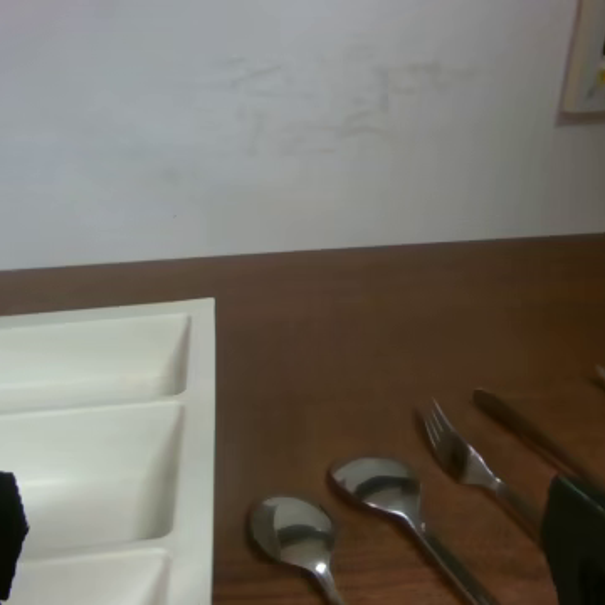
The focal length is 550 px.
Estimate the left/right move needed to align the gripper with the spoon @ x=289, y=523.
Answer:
0.7 cm right
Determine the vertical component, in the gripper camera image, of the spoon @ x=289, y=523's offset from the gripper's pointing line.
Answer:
16.3 cm down
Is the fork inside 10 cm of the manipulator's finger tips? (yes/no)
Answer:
no
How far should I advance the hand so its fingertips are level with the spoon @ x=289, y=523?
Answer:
about 14.8 cm
